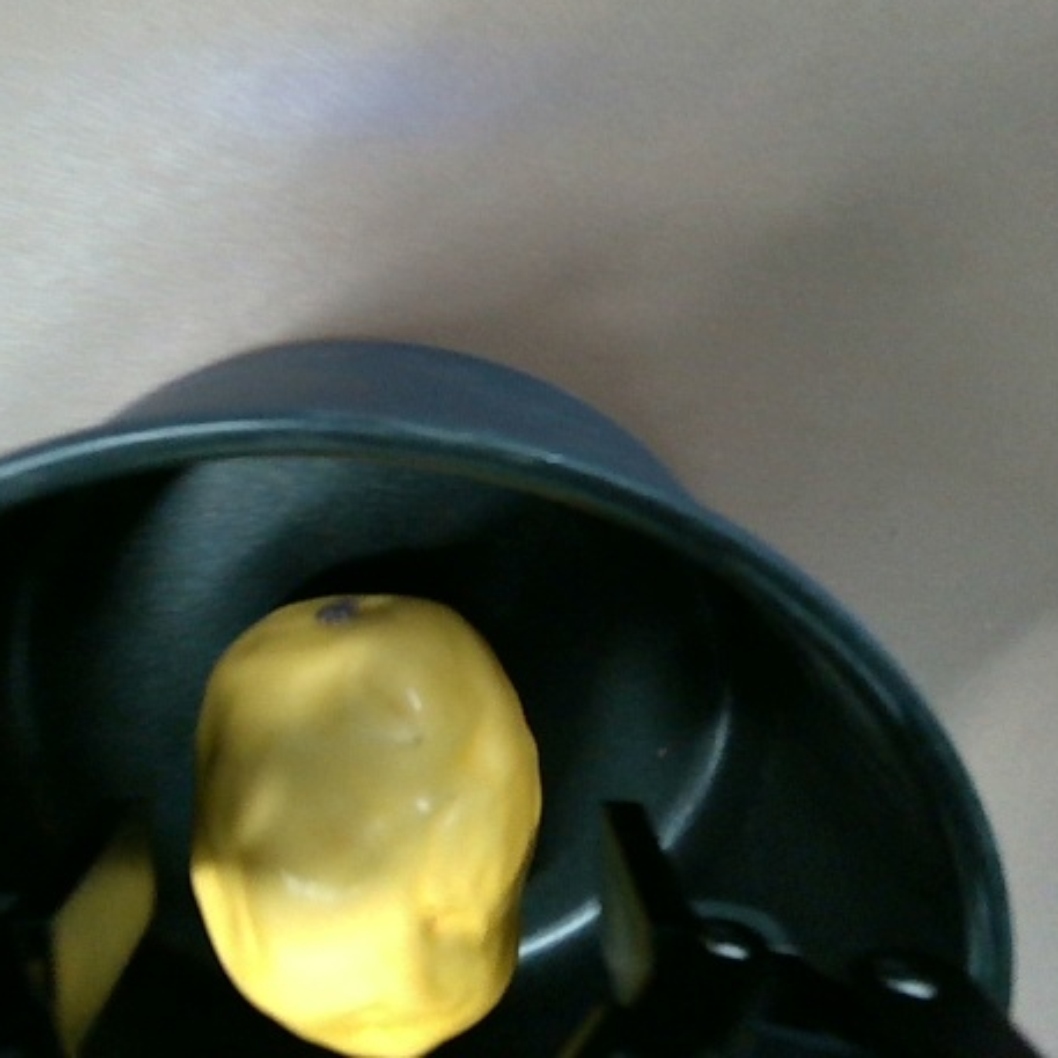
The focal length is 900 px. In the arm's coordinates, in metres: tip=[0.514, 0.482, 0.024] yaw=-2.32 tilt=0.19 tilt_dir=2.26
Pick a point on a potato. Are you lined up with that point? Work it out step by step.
Potato: pixel (366, 850)
Where the gripper would land: (381, 832)
Error right in the picture ≈ 0.000 m
Error up in the picture ≈ 0.012 m (as if seen from straight overhead; perspective puts the point's pixel below the landing spot)
Picture right, in the arm's axes = (cos(yaw), sin(yaw)) = (cos(-2.32), sin(-2.32)) = (-0.681, -0.732)
Picture up, in the arm's axes = (-sin(yaw), cos(yaw)) = (0.732, -0.681)
Move = error right × picture right + error up × picture up = 0.000 × (-0.681, -0.732) + 0.012 × (0.732, -0.681) = (0.009, -0.008) m
Target = tip + move = (0.514, 0.482) + (0.009, -0.008) = (0.523, 0.474) m
Length of the move = √(0.009² + (-0.008)²) = 0.012 m
Lined up (within 0.02 m)? 0.012 < 0.02, so yes
